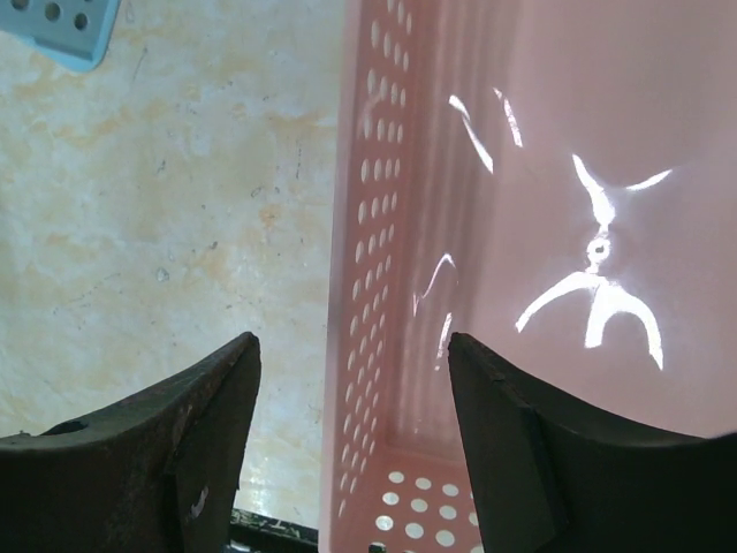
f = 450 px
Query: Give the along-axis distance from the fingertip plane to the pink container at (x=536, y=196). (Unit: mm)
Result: 87 mm or so.
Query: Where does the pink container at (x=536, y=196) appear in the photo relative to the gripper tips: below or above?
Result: The pink container at (x=536, y=196) appears above the gripper tips in the photo.
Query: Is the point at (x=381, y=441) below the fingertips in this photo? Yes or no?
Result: Yes.
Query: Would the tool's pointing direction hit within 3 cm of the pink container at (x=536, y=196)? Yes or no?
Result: no
